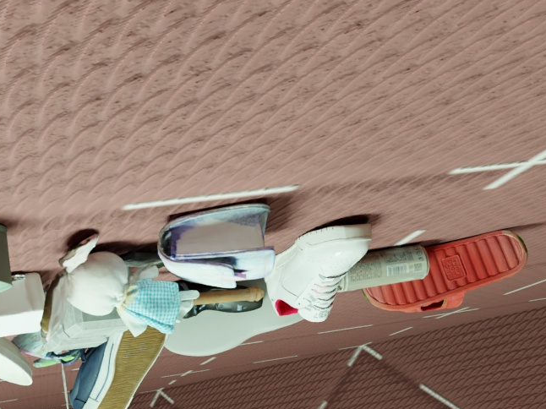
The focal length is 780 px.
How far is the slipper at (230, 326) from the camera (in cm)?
122.6
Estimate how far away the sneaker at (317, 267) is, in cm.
104.4
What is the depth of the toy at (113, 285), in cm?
90.2
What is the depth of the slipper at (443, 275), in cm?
121.8
